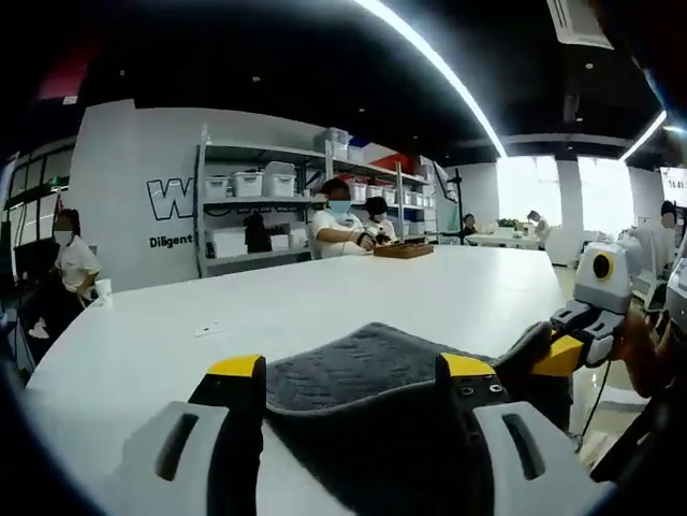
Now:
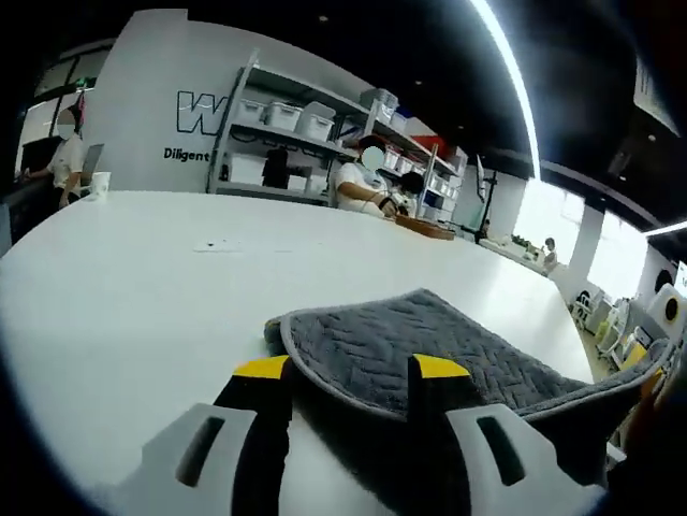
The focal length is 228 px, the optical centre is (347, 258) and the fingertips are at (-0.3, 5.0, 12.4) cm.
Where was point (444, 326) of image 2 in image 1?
[385, 350]
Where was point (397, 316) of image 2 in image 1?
[340, 352]
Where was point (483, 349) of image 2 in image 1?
[416, 363]
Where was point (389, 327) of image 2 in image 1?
[330, 363]
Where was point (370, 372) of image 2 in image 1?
[308, 394]
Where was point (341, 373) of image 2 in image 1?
[288, 398]
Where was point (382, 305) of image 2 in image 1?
[330, 346]
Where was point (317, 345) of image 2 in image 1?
[274, 383]
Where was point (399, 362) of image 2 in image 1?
[332, 386]
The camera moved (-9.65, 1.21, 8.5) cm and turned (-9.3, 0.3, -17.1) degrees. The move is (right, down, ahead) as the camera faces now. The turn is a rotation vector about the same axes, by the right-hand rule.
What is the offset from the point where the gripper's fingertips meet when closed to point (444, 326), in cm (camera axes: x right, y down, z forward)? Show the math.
Match in image 1: (385, 350)
Lens distortion: too large to triangulate
Depth by eye ≈ 23.8 cm
Right of the camera ≈ 11.3 cm
Down from the camera ≈ 7.9 cm
Offset = (right, down, depth) − fingertips = (11.3, 7.9, 23.8) − (-0.3, 5.0, 12.4) = (11.6, 2.9, 11.4) cm
Is that point where the fingertips would close? no
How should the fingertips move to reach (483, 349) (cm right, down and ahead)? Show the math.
Match in image 1: (416, 363)
Lens distortion: too large to triangulate
Depth by eye ≈ 20.1 cm
Right of the camera ≈ 14.8 cm
Down from the camera ≈ 10.0 cm
Offset = (right, down, depth) − fingertips = (14.8, 10.0, 20.1) − (-0.3, 5.0, 12.4) = (15.1, 5.0, 7.7) cm
Is that point where the fingertips would close? no
